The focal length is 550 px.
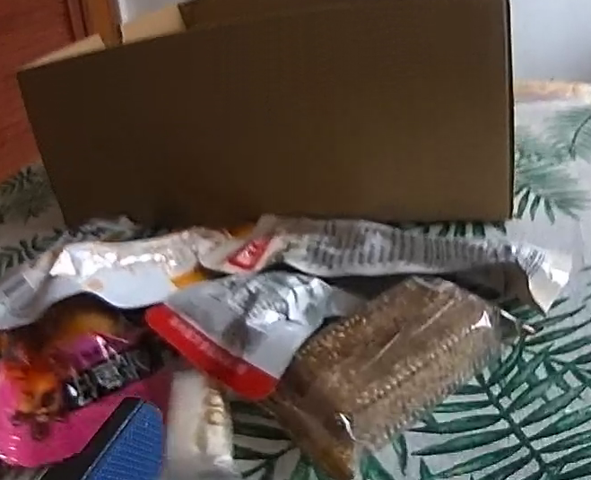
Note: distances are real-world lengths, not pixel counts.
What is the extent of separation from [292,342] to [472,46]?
155mm

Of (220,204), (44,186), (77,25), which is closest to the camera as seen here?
(220,204)

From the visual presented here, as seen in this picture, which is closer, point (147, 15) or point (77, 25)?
point (147, 15)

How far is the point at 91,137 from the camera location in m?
0.328

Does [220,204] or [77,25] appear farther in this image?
[77,25]

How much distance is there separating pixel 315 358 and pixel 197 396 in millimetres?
46

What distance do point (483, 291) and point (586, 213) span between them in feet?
0.346

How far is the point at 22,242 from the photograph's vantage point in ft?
1.253

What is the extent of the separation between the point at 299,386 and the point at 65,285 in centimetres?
10.8

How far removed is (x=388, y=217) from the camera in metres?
0.299

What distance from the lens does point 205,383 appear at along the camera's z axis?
198 mm

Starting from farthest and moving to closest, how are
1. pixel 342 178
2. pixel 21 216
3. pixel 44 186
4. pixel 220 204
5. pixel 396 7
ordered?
pixel 44 186, pixel 21 216, pixel 220 204, pixel 342 178, pixel 396 7

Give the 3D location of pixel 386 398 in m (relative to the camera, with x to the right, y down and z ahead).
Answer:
(0.029, 0.051, 0.172)

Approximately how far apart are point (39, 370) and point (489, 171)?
0.231 meters

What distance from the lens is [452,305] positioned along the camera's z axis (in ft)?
0.648

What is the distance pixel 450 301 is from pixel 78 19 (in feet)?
4.379

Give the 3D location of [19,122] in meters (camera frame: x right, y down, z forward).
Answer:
(-0.616, -0.251, 1.089)

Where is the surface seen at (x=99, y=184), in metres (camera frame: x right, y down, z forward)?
(-0.130, -0.036, 0.347)

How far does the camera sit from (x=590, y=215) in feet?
0.884

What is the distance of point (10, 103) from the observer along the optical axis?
1.060 meters

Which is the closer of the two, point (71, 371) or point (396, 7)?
point (71, 371)

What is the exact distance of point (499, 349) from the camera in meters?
0.202

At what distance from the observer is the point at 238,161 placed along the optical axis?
12.06 inches
